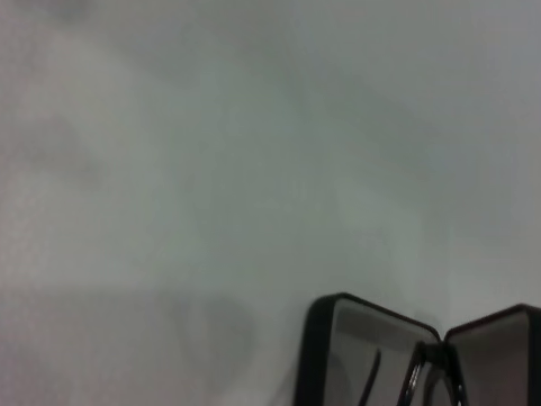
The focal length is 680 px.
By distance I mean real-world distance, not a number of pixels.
A straight line from pixel [228, 160] to pixel [514, 180] would be 7.9 inches long.
In this image, the depth of pixel [143, 172] is roughly 9.7 inches.
Out of pixel [248, 316] and pixel [514, 180], the one further from the camera is pixel [514, 180].
